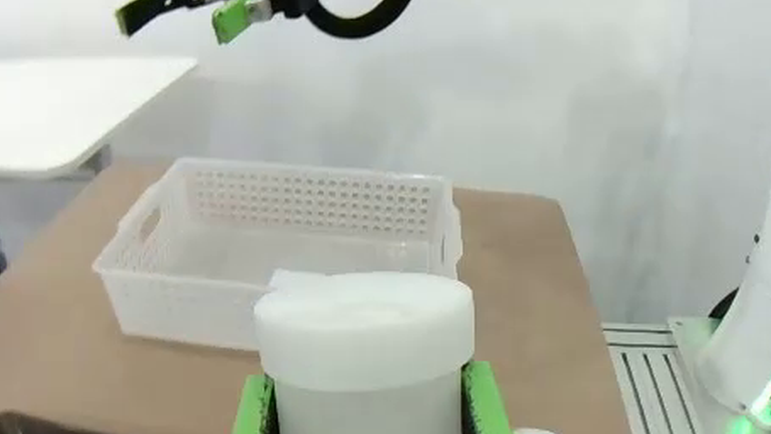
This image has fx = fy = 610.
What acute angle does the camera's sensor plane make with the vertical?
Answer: 30 deg
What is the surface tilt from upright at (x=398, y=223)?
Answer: 2 deg
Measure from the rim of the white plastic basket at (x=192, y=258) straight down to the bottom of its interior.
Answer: 73 mm
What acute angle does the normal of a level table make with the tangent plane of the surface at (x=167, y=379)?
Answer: 90 deg
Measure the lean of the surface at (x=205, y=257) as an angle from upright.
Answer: 89 deg
